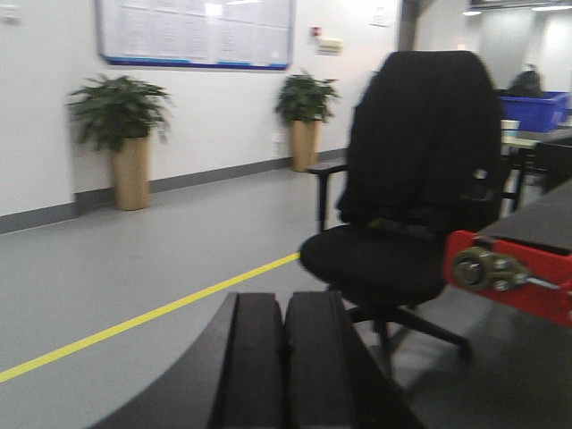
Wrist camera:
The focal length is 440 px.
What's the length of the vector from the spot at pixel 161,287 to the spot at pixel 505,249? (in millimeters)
Approximately 1767 millimeters.
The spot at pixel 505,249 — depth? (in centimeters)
It's about 65.5 centimeters away.
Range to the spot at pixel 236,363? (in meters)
Maybe 0.089 meters.
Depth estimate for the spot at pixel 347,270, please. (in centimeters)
134.2 centimeters.
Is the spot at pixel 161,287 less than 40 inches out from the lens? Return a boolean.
False
